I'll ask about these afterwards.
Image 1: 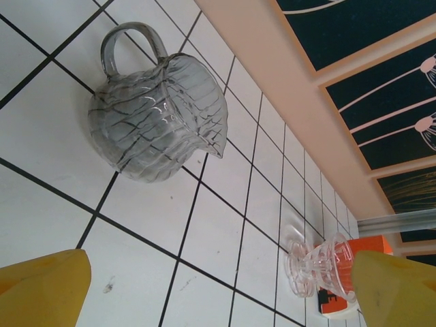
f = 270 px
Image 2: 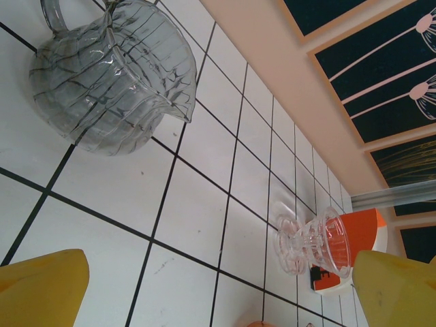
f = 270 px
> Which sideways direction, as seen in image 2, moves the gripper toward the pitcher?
left
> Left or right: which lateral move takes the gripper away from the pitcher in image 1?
right
